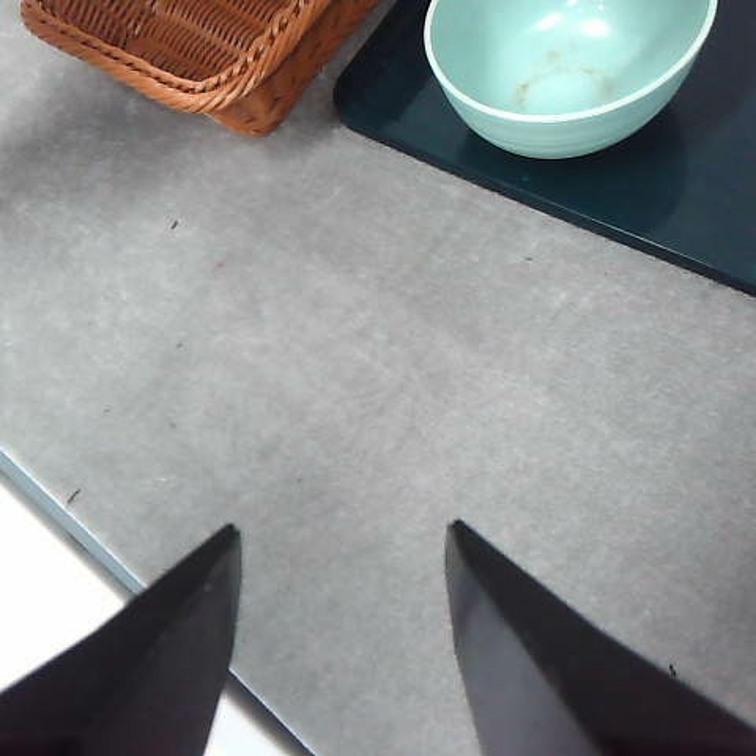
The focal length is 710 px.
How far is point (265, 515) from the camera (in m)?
0.321
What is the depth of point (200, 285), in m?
0.381
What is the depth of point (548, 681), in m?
0.076
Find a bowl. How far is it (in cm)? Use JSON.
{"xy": [564, 71], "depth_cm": 36.1}
